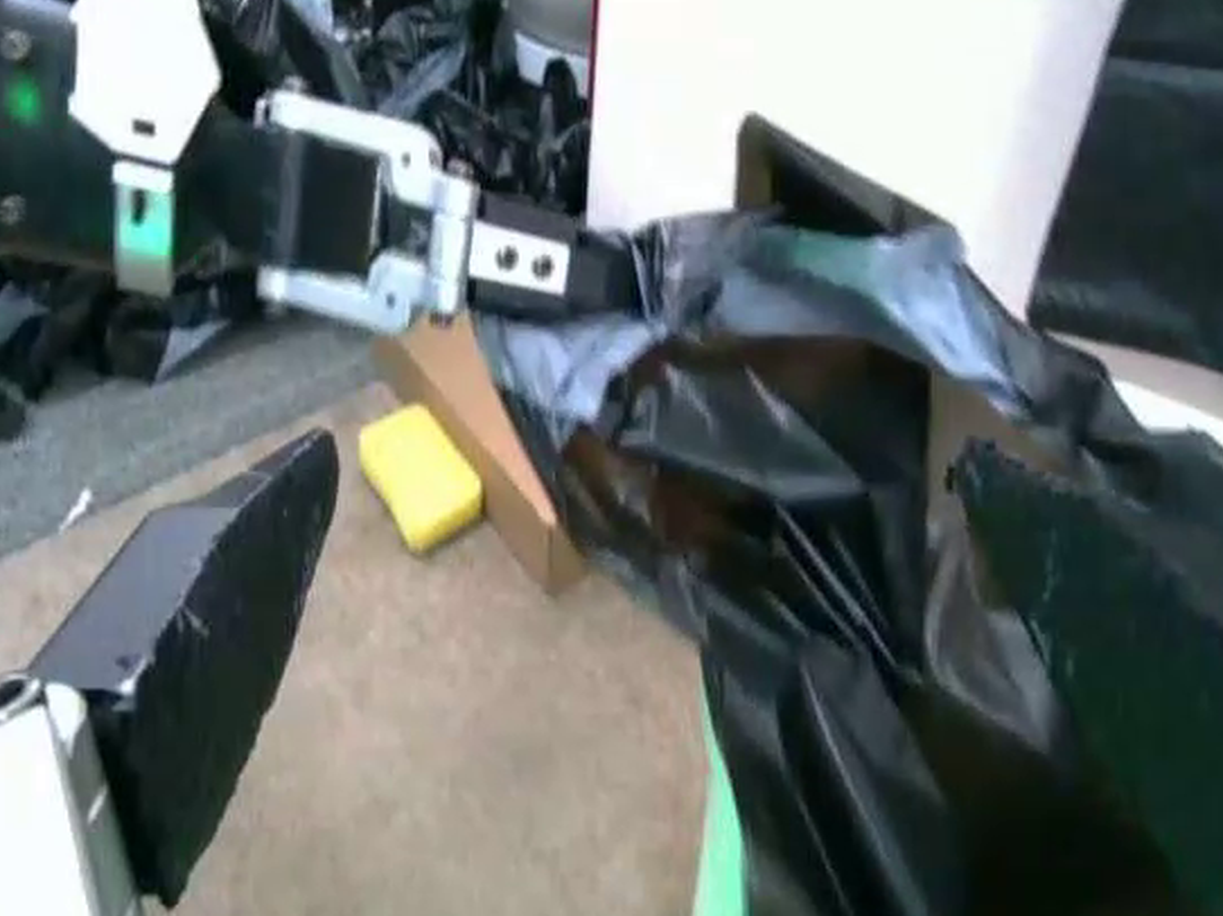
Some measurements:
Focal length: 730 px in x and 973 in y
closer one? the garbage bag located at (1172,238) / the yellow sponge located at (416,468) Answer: The garbage bag.
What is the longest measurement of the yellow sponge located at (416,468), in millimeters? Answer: 108 millimeters.
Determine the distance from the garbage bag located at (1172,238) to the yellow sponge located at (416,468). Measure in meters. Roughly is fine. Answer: 0.52 meters.
